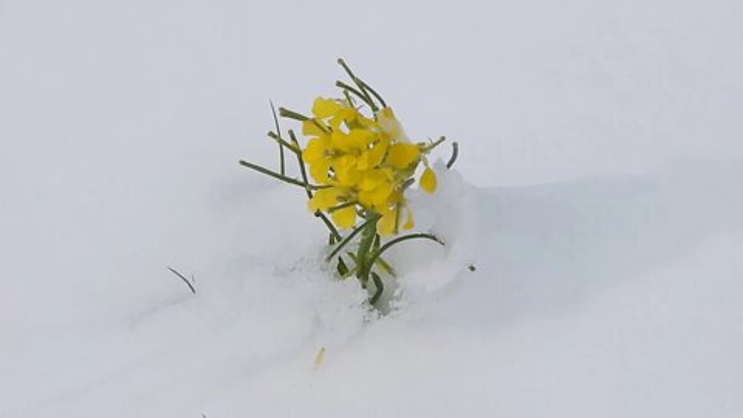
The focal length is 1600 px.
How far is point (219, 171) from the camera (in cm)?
62.3
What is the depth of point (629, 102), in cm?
61.7
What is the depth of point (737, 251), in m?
0.556
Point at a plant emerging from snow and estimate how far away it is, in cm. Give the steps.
Position in the image: (358, 177)
Opposite edges: (339, 59), (376, 301)
Apparent span = √((376 − 339)² + (301 − 59)²) = 245 px
True span ≈ 7.8 cm
Depth = focal length × true span ÷ apparent span = 1600 × 7.8 ÷ 245 = 50.9 cm
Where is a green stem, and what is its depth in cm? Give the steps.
Position in the image: (310, 191)
Opposite edges: (290, 129), (336, 240)
Apparent span = √((336 − 290)² + (240 − 129)²) = 120 px
True span ≈ 4.1 cm
Depth = focal length × true span ÷ apparent span = 1600 × 4.1 ÷ 120 = 54.7 cm
